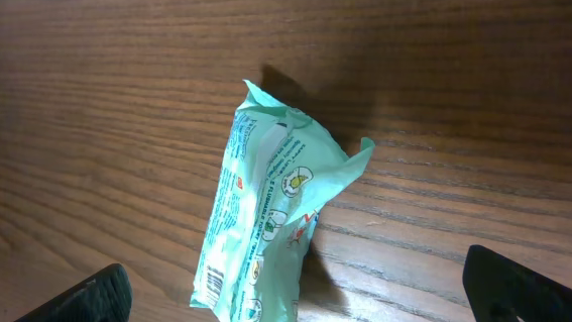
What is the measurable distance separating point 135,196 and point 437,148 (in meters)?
0.180

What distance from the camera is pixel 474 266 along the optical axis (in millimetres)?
89

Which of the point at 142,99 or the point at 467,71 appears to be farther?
the point at 142,99

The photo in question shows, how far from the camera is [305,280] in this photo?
0.169 meters

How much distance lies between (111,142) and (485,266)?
8.60 inches

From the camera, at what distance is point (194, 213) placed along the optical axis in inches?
7.64

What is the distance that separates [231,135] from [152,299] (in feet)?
0.432

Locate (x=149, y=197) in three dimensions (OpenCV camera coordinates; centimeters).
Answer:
(-8.6, 2.3, 20.7)

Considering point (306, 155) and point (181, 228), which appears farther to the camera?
point (181, 228)

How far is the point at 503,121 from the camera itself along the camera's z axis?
5.26 inches

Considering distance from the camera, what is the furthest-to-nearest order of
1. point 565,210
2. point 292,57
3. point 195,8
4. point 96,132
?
point 96,132 > point 195,8 > point 292,57 > point 565,210

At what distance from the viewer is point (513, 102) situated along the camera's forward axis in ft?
0.433

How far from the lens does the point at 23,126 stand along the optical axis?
25.2 centimetres

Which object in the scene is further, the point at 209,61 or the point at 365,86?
the point at 209,61

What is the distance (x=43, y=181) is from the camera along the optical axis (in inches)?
9.67

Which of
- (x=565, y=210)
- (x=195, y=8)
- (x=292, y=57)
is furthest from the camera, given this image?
(x=195, y=8)

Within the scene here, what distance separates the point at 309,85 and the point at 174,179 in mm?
99

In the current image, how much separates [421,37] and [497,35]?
29 millimetres

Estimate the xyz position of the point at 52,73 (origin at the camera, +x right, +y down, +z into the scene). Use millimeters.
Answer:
(-169, -64, 237)

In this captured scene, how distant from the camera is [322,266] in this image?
0.165m

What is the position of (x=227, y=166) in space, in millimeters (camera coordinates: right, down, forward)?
(-27, 2, 154)

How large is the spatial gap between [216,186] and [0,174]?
0.210m

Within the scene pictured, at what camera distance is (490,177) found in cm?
13.6
